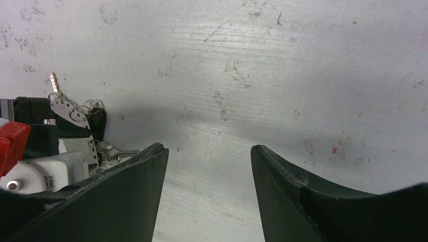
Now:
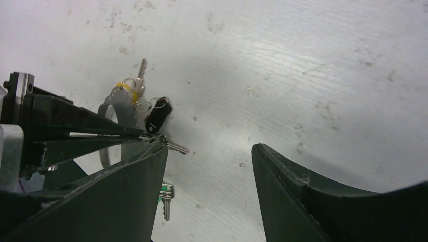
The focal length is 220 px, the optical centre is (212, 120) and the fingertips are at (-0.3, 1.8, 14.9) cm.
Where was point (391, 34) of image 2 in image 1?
out of view
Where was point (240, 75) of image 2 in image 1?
[149, 60]
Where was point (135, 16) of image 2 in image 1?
[27, 27]
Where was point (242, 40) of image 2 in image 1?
[139, 24]
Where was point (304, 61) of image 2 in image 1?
[201, 29]
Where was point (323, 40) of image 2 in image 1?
[211, 2]
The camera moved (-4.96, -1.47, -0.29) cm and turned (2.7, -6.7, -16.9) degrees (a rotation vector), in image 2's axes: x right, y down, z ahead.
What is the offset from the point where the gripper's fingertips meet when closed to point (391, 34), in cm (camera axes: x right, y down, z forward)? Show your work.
Same point in image 1: out of view, so can't triangulate
Depth ~ 17.4 cm
Right of the camera ~ 14.4 cm
Down from the camera ~ -7.0 cm
From the fingertips = (right, down, depth) - fingertips = (14.4, -7.0, 17.4) - (-0.3, 1.8, 14.9) = (14.7, -8.8, 2.5) cm
Between the fingers? no
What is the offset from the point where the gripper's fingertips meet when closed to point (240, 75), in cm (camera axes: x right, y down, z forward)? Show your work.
Same point in image 1: (149, 60)
Lens distortion: small
With the camera's turn undone = (149, 60) rotated by (-2.7, 6.7, 16.9) degrees = (194, 61)
Parallax in x = 194 - 240 = -46 px
Pixels from centre = 194 - 212 = -18 px
Depth = (focal length * move right - pixels from centre * move ahead) / parallax = (220 * (-4.96) - (-18) * (-0.29)) / (-46) = (-1091.2 - 5.22) / (-46) = -1096.42 / (-46) = 23.8 cm
Right of the camera = (x - centre x) * depth / focal length = (240 - 212) * 23.8 / 220 = 3.0 cm
Down from the camera = (y - centre y) * depth / focal length = (75 - 120) * 23.8 / 220 = -4.9 cm
From the fingertips = (right, down, depth) - fingertips = (3.0, -4.9, 23.8) - (-0.3, 1.8, 14.9) = (3.3, -6.7, 8.9) cm
Between the fingers? no
